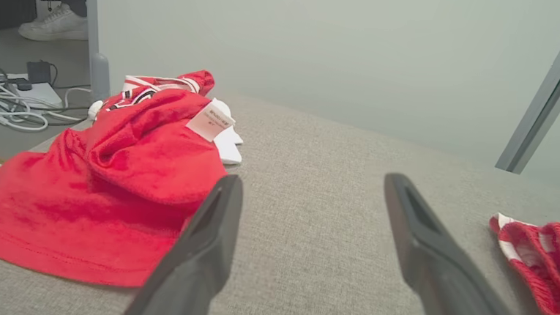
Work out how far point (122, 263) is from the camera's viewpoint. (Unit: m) Roughly 0.240 meters.
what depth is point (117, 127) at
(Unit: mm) Depth: 276 millimeters.
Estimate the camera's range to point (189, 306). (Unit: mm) The camera is 68 millimeters from point (189, 306).
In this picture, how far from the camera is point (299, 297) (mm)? It's roughly 236 millimeters from the lens.
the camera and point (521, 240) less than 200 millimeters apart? no
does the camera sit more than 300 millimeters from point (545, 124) yes
